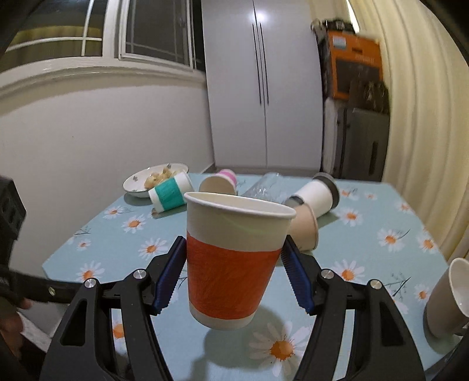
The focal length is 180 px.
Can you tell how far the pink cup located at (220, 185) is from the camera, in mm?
346
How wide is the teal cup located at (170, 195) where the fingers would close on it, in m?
0.064
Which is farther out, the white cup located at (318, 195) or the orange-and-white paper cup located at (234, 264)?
white cup
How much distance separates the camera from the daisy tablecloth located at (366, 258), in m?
0.205
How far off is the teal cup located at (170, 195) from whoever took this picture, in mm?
355
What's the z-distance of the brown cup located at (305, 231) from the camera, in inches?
8.4
